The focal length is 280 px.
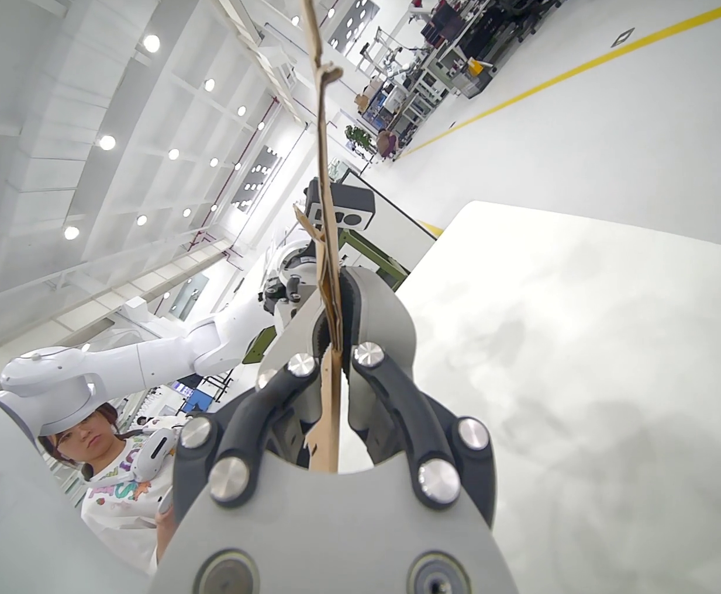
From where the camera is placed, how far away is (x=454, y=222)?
1.935ft

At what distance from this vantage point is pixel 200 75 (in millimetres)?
3914

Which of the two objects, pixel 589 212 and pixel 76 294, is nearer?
pixel 589 212

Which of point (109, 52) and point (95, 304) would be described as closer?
point (109, 52)

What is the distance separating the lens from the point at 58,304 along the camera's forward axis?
386.1cm

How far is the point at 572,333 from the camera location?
0.870ft

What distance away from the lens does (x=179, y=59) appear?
3478 mm

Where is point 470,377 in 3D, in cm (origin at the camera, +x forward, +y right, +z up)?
(34.9, 13.5, -9.8)

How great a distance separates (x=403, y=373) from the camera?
78 millimetres

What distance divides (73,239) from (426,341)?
18.279 feet

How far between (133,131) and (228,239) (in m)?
2.87

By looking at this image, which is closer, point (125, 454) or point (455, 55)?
point (125, 454)

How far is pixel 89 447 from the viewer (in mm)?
714

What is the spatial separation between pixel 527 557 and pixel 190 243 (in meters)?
7.21

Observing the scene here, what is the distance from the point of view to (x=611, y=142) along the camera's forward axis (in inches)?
42.43

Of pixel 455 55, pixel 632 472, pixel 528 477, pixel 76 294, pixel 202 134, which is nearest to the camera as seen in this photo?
pixel 632 472

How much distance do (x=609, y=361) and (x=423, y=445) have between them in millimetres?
251

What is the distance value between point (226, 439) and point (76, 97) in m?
4.87

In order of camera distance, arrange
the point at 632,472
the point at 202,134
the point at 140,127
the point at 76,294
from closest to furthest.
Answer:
the point at 632,472 < the point at 140,127 < the point at 76,294 < the point at 202,134

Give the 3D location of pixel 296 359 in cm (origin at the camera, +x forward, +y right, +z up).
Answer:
(8.5, -2.0, -1.9)

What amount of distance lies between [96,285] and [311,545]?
6.27 meters

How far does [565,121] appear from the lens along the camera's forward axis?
55.90 inches

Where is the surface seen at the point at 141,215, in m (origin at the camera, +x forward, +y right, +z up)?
(4.638, -3.936, 1.468)
